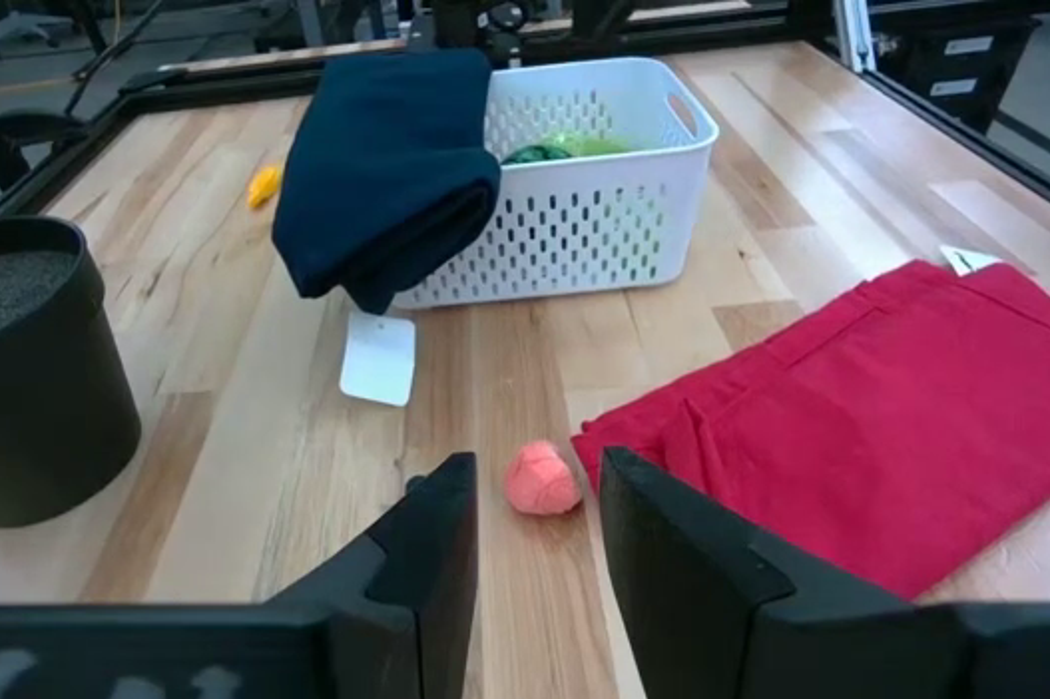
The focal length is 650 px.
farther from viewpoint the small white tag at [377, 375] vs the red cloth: small white tag
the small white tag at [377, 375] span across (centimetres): 3.4
